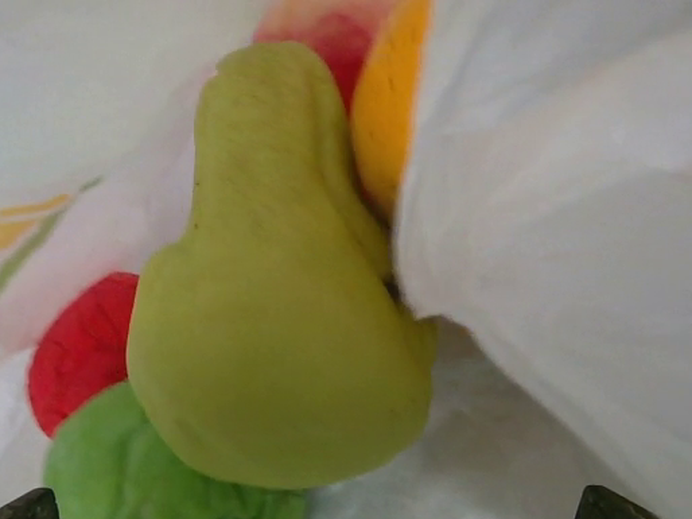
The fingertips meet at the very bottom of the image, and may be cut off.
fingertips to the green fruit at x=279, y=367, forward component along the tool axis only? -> around 0.8 in
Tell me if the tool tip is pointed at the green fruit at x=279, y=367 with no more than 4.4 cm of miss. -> yep
